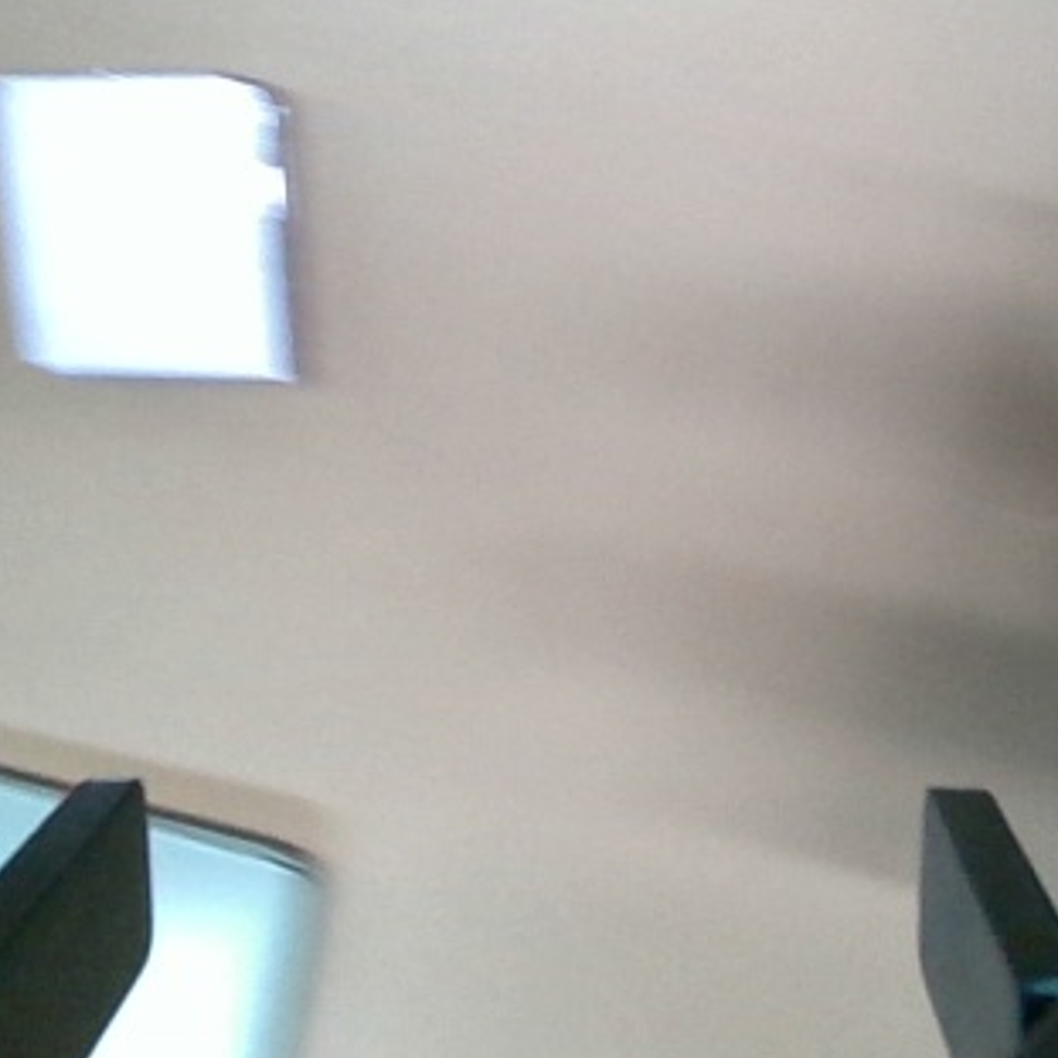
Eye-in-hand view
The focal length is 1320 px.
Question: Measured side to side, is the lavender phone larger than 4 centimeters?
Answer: Yes.

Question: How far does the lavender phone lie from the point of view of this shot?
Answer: 38.6 centimeters or so.

